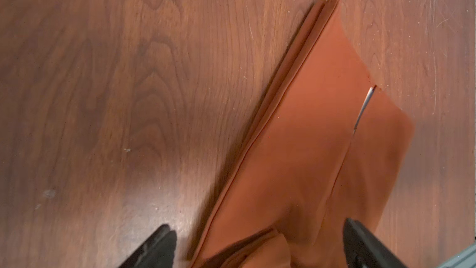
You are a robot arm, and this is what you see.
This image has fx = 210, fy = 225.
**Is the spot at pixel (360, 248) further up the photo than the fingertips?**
No

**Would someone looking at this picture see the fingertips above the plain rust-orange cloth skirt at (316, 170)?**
No

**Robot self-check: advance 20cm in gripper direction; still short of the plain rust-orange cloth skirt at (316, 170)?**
No

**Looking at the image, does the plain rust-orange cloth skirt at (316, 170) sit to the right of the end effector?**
Yes

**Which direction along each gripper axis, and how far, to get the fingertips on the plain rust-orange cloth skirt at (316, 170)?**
Right: 6.1cm / down: 7.3cm / forward: 11.6cm

